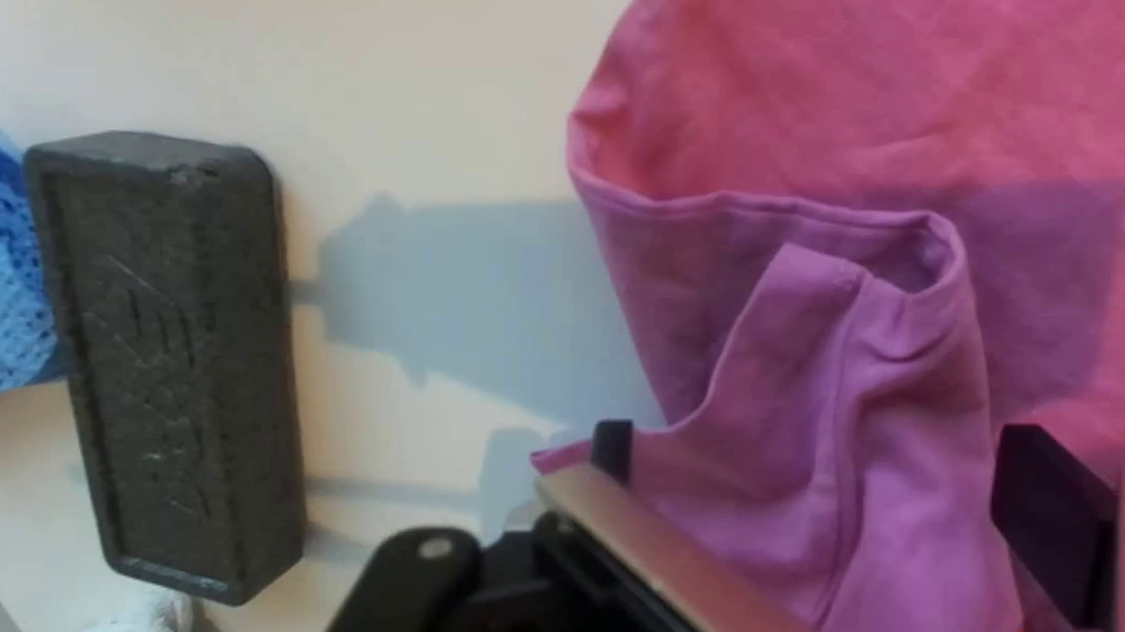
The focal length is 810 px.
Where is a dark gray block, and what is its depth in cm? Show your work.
Position in the image: (174, 365)
Edge pixels: (69, 387), (291, 346)
Size in the image = sqrt((291 - 69)^2 + (387 - 346)^2) = 226 px
Actual size: about 5.7 cm
Depth = focal length * actual size / size in the image = 810 * 5.7 / 226 = 20.4 cm
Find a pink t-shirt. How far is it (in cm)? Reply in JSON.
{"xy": [918, 387], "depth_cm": 16.6}
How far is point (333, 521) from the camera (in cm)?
25.2
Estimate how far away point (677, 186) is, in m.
0.178
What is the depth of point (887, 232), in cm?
16.5
